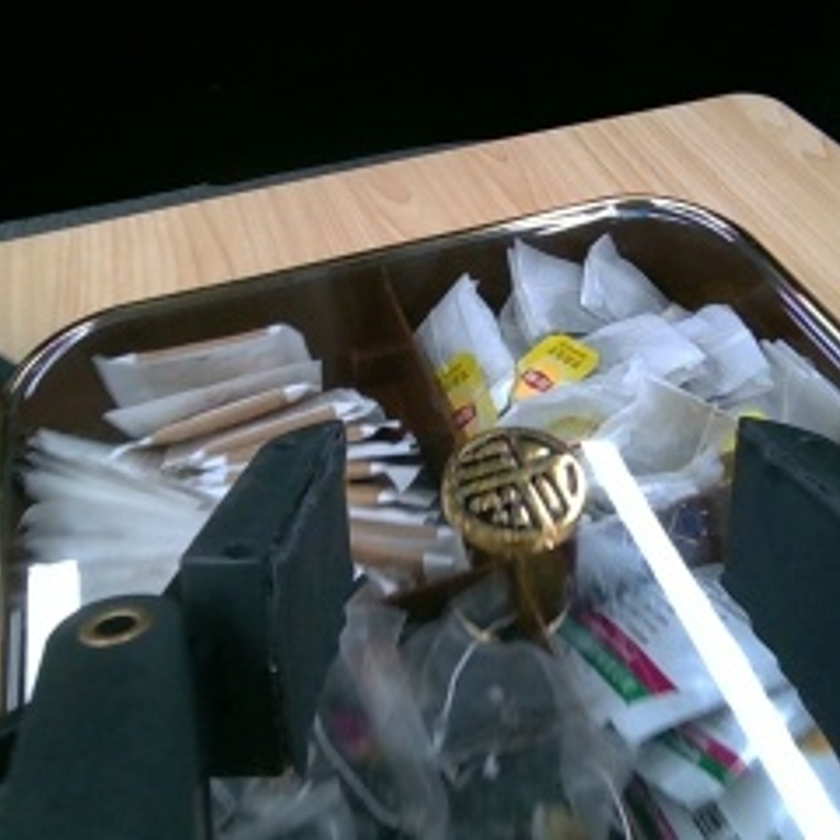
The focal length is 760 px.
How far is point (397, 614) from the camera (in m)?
0.184
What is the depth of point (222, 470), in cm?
23.0
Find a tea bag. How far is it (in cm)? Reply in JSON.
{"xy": [152, 376], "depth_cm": 24.8}
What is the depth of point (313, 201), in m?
0.399
